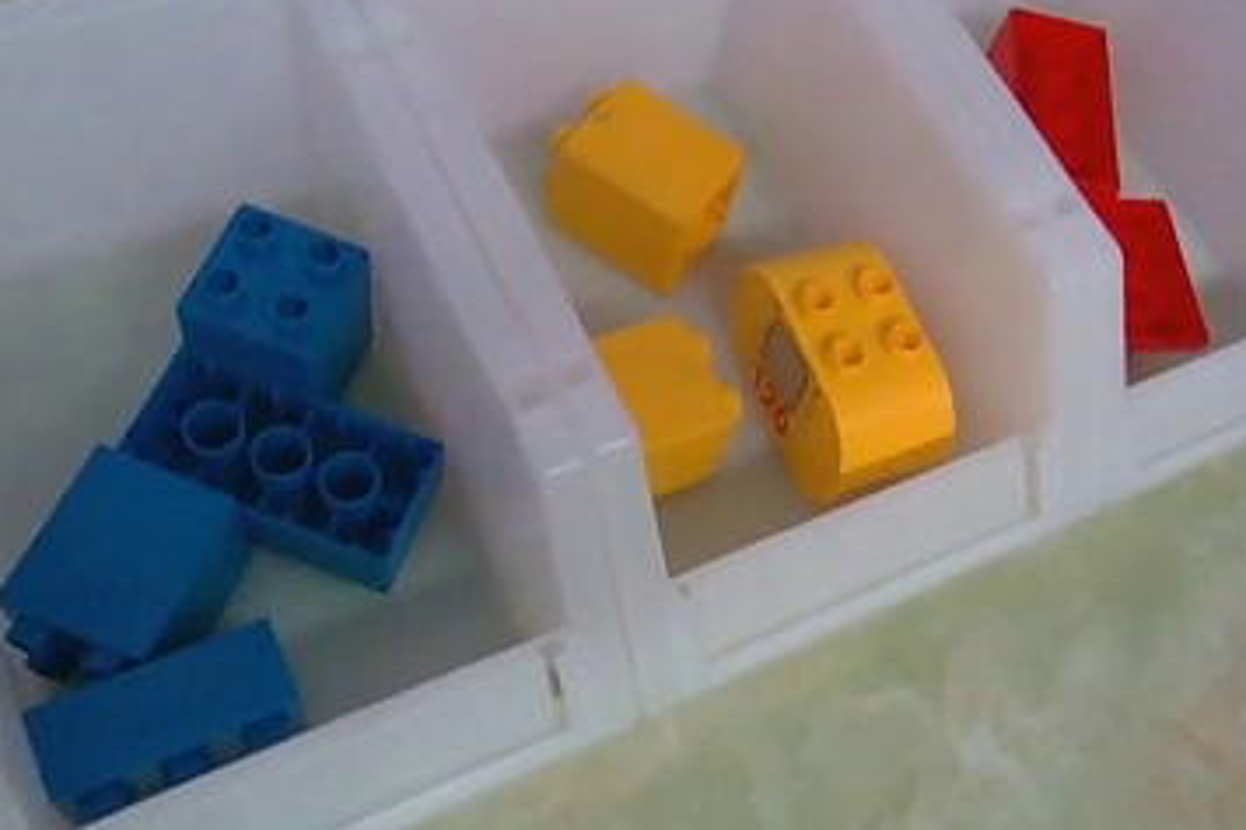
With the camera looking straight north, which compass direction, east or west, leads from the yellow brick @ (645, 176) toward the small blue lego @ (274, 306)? West.
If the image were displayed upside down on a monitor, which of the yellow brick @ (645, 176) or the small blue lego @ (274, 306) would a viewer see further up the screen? The small blue lego.
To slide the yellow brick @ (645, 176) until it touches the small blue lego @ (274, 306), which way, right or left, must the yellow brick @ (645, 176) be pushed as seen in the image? Left.
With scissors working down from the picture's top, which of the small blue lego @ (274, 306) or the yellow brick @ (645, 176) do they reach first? The yellow brick.
